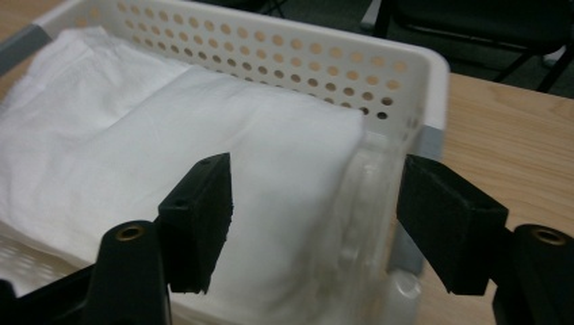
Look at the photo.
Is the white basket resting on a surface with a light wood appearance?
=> Yes, the white basket is resting on a surface with a light wood appearance.
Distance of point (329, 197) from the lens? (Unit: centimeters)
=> 14.1 centimeters or so.
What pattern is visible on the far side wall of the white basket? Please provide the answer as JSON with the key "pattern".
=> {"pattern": "rows of round holes"}
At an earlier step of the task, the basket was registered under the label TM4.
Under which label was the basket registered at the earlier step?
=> The basket was registered under the label TM4.
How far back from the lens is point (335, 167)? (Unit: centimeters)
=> I'd say 14.6 centimeters.
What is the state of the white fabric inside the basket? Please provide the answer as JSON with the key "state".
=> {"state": "folded"}
